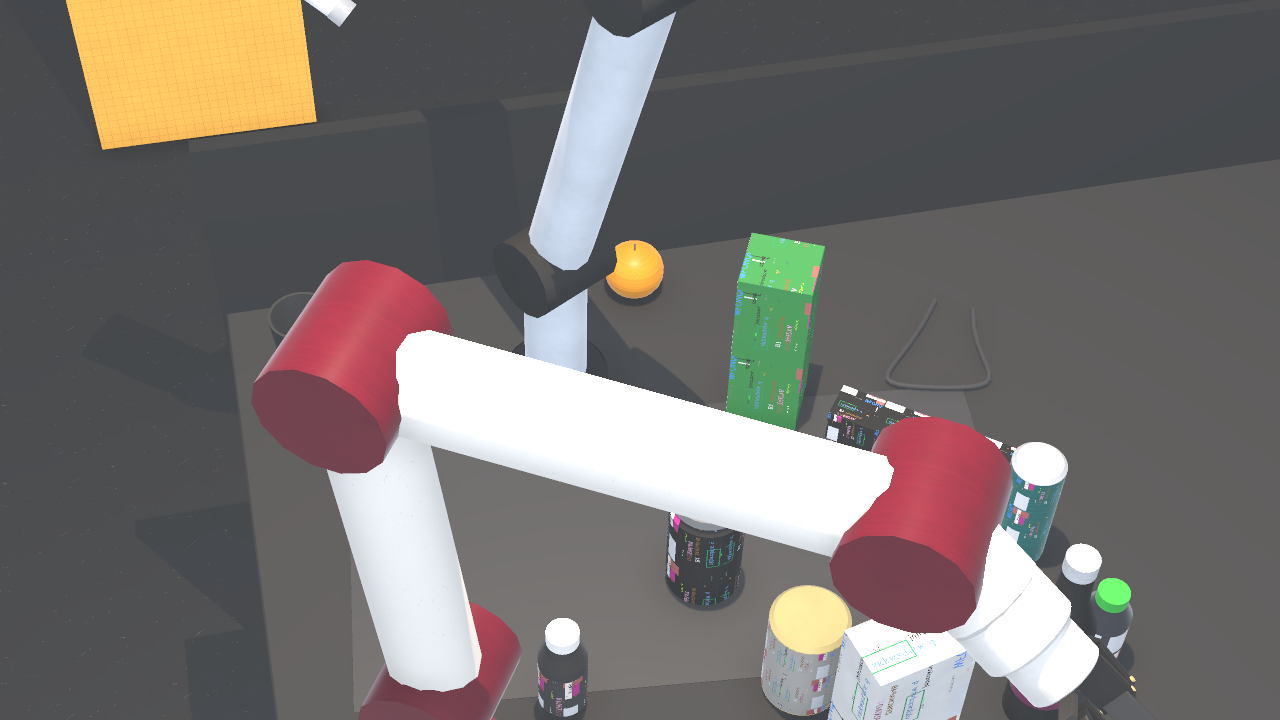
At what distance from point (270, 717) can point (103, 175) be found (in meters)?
1.220

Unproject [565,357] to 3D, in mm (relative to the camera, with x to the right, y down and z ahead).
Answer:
(-76, -3, 1926)

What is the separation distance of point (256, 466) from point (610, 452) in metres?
0.773

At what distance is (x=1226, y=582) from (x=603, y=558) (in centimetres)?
61.2

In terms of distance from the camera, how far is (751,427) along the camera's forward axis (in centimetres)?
126.9

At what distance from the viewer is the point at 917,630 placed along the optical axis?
4.195 ft

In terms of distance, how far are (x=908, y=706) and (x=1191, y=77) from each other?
1.022 meters

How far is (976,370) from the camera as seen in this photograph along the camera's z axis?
2044 millimetres

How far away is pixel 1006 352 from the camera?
2063 mm

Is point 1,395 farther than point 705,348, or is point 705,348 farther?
point 1,395

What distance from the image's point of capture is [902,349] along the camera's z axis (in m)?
2.053

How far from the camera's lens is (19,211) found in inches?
133.84

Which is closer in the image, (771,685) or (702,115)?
(771,685)

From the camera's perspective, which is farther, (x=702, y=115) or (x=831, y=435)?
(x=702, y=115)

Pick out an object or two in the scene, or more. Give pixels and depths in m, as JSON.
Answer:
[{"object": "box", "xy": [773, 329], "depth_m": 1.871}, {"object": "can", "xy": [803, 649], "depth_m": 1.670}]

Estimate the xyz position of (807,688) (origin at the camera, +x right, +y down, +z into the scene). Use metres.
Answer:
(0.151, 0.296, 1.711)

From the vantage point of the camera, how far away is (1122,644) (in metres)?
1.776

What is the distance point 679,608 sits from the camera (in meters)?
1.827
